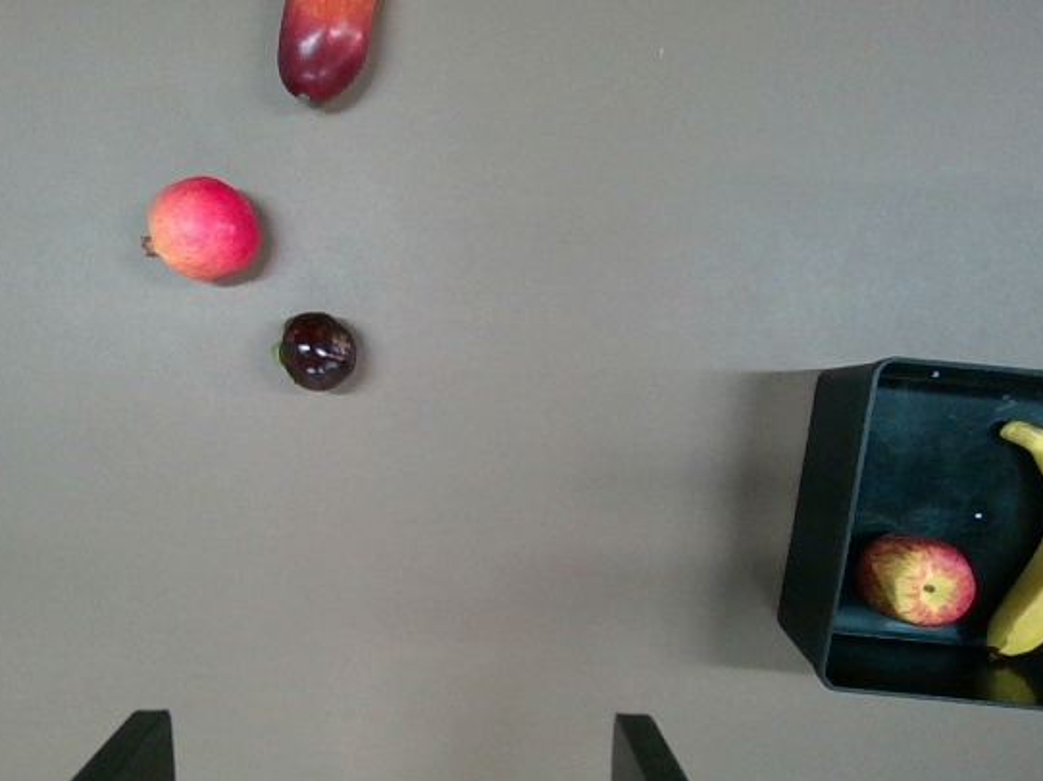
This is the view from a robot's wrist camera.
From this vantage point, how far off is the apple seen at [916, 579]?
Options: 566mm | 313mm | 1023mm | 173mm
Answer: 566mm
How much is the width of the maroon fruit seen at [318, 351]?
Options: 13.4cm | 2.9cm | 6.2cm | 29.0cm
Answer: 6.2cm
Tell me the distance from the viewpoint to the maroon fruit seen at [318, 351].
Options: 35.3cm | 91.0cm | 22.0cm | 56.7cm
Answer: 56.7cm
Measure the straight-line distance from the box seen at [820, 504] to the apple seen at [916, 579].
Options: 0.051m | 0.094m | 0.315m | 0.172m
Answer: 0.094m
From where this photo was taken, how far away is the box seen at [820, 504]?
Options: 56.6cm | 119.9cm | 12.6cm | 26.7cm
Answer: 56.6cm
